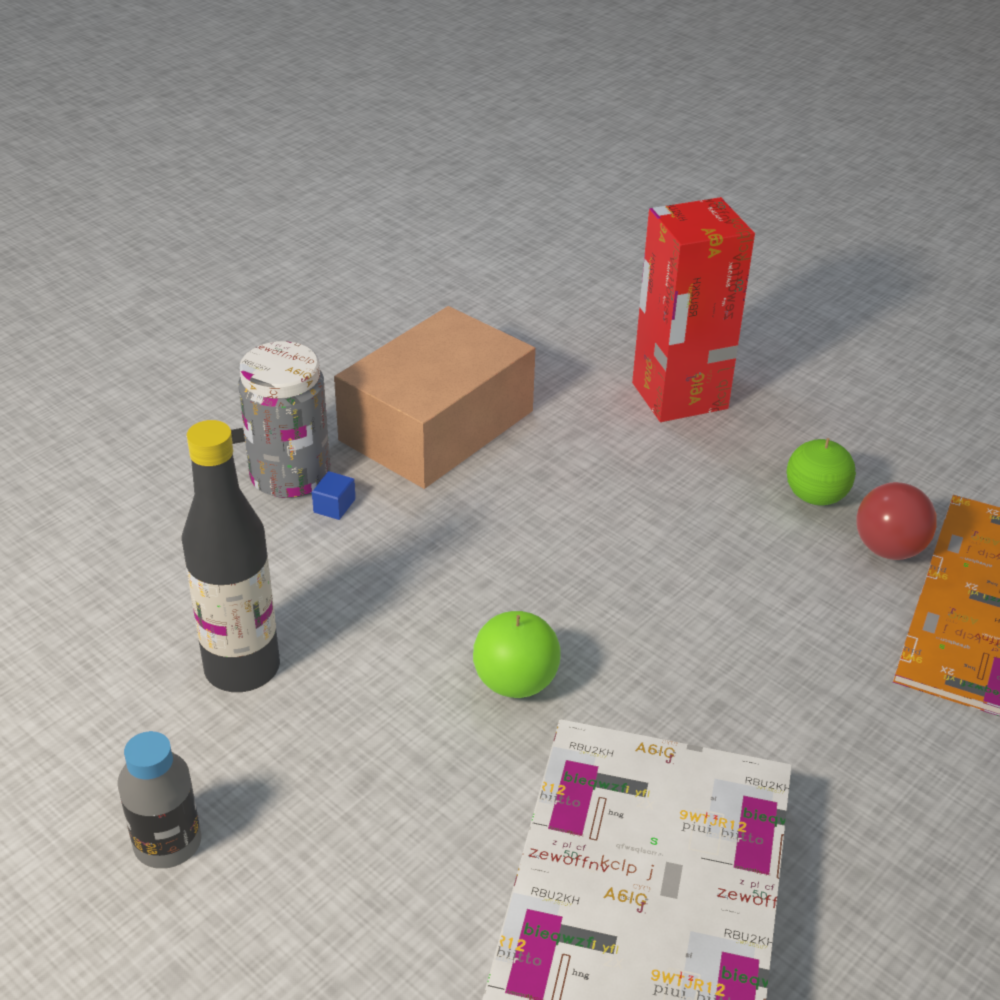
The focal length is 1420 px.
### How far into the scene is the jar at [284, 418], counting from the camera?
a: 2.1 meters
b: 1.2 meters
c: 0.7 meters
b: 1.2 meters

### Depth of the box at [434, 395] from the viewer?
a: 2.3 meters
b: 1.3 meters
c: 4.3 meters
b: 1.3 meters

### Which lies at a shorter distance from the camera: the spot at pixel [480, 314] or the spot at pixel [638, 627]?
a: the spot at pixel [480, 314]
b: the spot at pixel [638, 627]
b: the spot at pixel [638, 627]

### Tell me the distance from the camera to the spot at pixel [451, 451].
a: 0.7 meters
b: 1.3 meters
b: 1.3 meters

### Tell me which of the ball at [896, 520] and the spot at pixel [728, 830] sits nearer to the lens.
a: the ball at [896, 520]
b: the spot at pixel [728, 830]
b: the spot at pixel [728, 830]

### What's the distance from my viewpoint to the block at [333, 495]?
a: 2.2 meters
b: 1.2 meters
b: 1.2 meters

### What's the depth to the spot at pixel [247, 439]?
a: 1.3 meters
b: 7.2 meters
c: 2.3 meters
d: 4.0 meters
a: 1.3 meters

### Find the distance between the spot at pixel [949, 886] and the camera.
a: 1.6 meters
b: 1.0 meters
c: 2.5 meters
b: 1.0 meters

